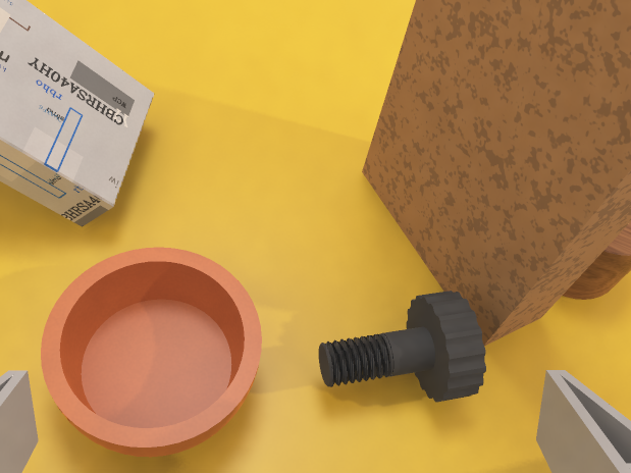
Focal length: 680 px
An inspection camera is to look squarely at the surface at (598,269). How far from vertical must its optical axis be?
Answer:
90°
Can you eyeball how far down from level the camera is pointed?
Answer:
56°
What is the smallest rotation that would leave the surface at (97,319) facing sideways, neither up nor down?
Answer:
17°
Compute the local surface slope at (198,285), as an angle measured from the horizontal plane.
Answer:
83°
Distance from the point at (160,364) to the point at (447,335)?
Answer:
7.6 centimetres
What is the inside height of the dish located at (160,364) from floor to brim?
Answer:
1.7 centimetres
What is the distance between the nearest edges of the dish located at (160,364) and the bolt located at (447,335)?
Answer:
1.6 centimetres
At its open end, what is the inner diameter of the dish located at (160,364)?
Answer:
4.4 centimetres
